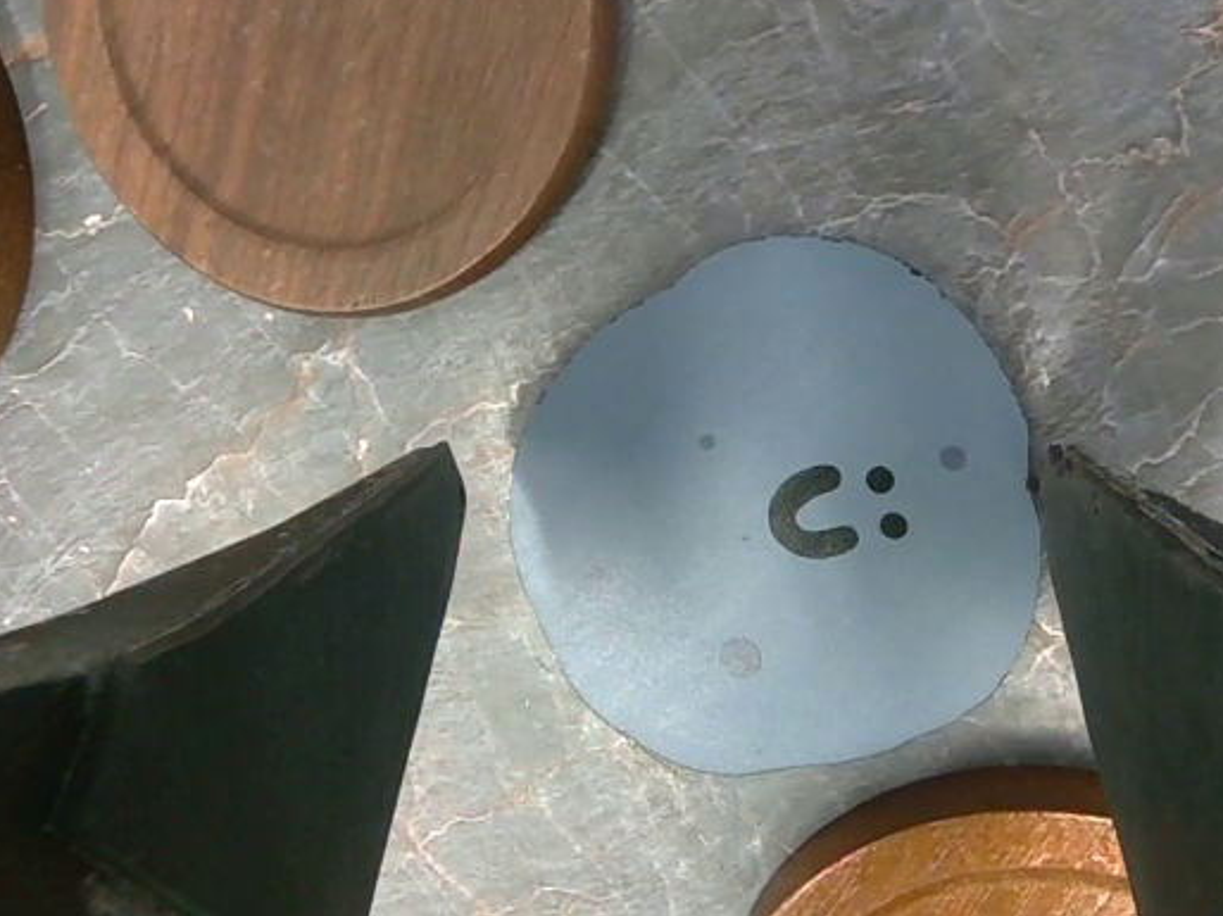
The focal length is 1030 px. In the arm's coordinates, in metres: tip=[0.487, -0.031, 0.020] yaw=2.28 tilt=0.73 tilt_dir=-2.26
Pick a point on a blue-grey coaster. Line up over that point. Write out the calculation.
Blue-grey coaster: at (705, 636)
Where the gripper would land: (754, 450)
Error right in the image ~ -0.008 m
Error up in the image ~ -0.031 m
Image right, in the arm's axes = (cos(yaw), sin(yaw)) = (cos(2.28), sin(2.28)) = (-0.651, 0.759)
Image up, in the arm's axes = (-sin(yaw), cos(yaw)) = (-0.759, -0.651)
Move = error right * image right + error up * image up = -0.008 * (-0.651, 0.759) + (-0.031) * (-0.759, -0.651) = (0.029, 0.014) m
Target = tip + move = (0.487, -0.031) + (0.029, 0.014) = (0.516, -0.017) m
Length of the move = sqrt(0.029**2 + 0.014**2) = 0.032 m
Lined up to begin with (within 0.02 m)? 0.032 >= 0.02, so no
